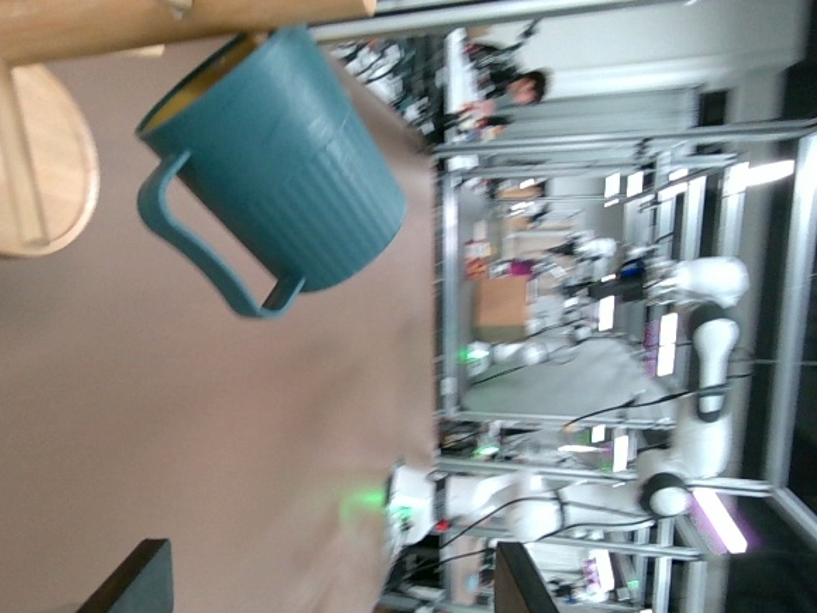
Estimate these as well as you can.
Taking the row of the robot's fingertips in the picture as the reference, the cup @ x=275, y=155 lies above it.
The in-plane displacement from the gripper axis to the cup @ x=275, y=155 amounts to 26 mm to the left and 130 mm up.
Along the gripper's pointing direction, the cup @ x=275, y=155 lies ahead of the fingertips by 57 mm.
